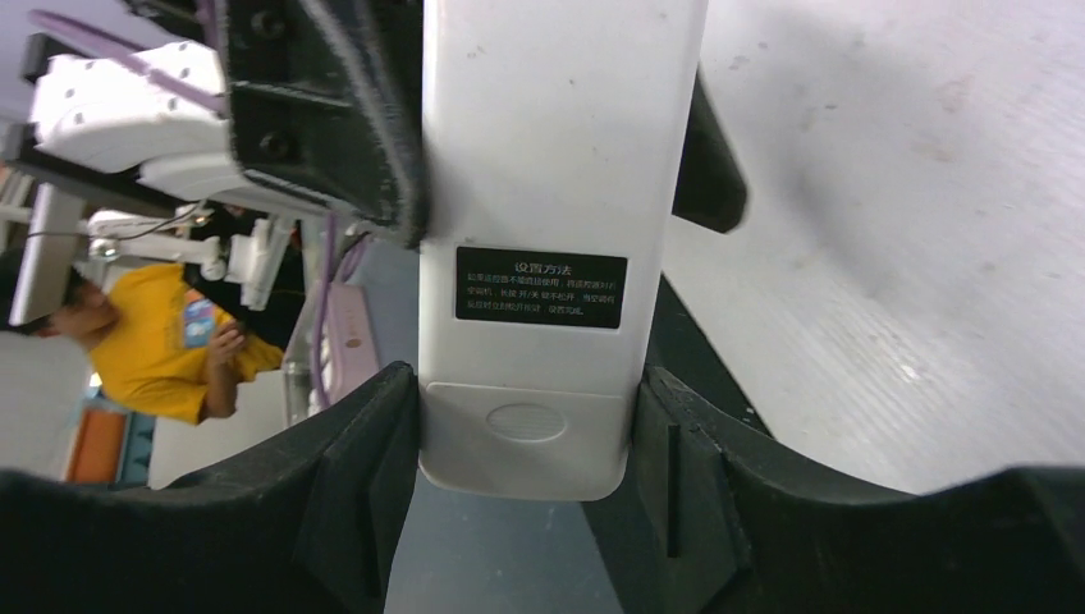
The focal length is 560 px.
From the viewpoint of this photo, the small black label is 12 centimetres away.
Measured end to end, the small black label is approximately 4 centimetres.
